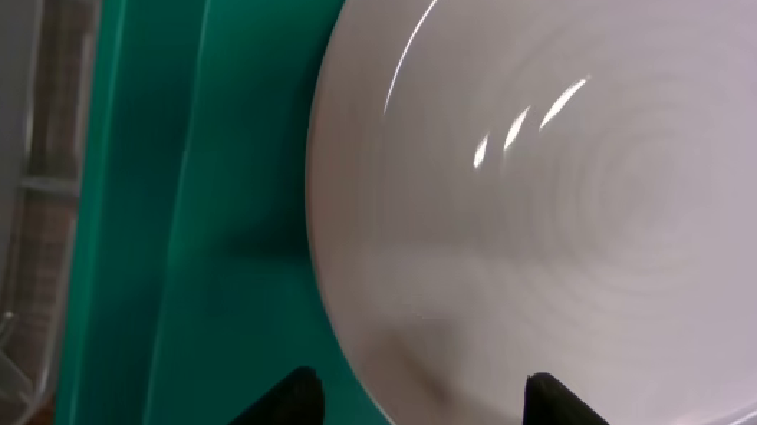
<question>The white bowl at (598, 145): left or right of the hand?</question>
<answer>right</answer>
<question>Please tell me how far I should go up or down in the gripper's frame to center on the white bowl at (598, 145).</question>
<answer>up by 3.7 centimetres</answer>
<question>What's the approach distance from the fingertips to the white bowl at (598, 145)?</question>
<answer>5.2 centimetres</answer>
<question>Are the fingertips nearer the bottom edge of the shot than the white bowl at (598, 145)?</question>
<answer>yes</answer>
